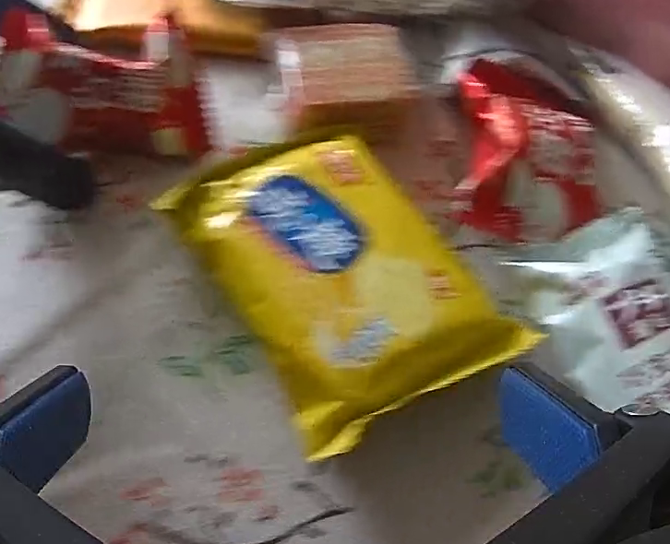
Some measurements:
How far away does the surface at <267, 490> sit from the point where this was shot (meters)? 0.159
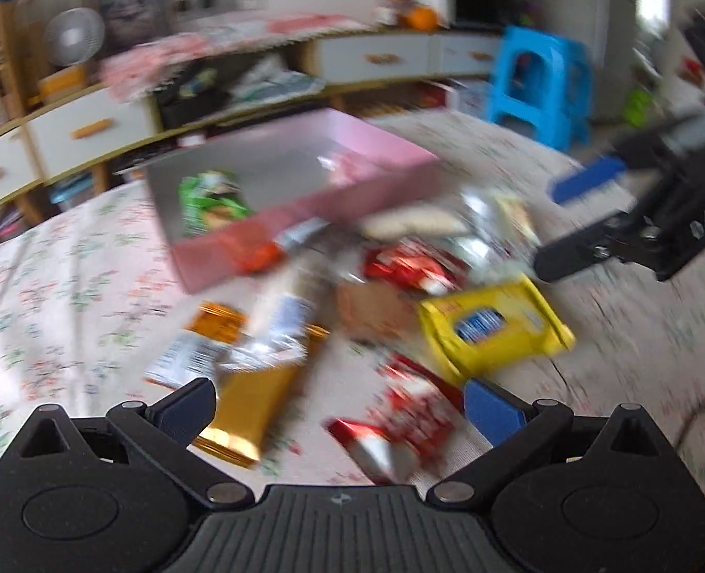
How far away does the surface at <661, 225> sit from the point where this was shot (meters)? 0.109
